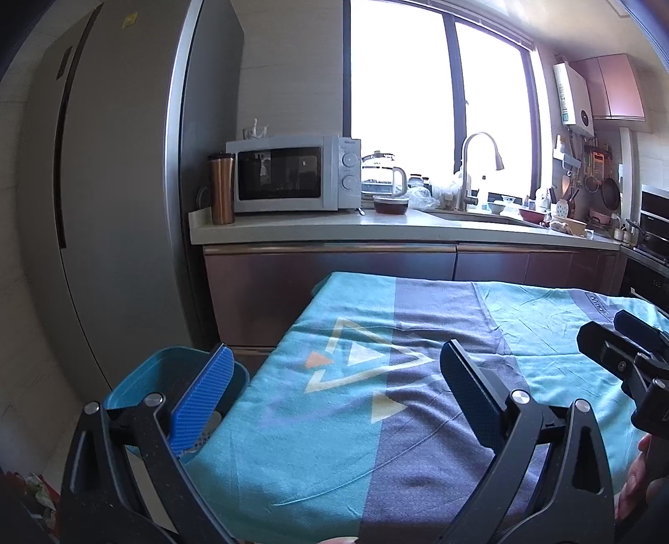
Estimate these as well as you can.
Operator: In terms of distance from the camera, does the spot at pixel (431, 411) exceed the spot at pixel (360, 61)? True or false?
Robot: False.
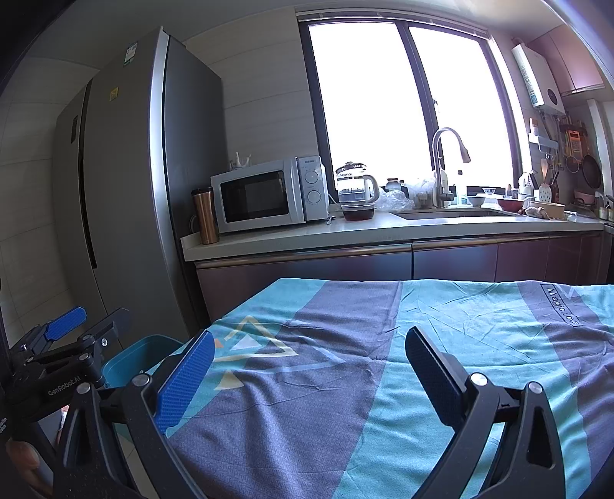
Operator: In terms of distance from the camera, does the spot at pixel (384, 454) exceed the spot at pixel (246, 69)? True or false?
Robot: False.
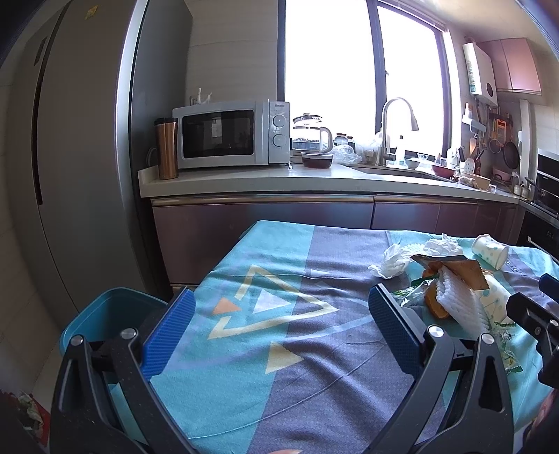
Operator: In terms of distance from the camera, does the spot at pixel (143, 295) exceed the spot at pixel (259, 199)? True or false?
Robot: False.
